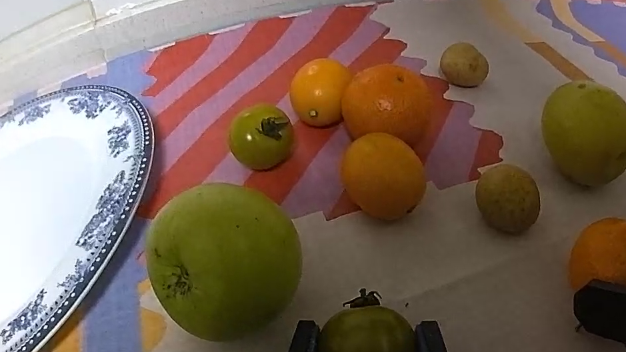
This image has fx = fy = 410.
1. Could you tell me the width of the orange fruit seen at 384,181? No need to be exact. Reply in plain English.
The estimated width of the orange fruit seen at 384,181 is 3 centimeters.
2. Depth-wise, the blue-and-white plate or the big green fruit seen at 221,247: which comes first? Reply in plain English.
Between the blue-and-white plate and the big green fruit seen at 221,247, the one closer to the camera is the big green fruit.
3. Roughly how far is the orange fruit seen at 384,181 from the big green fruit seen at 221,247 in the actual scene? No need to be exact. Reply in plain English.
The big green fruit seen at 221,247 lies at a distance from the orange fruit seen at 384,181 of about 7 centimeters.
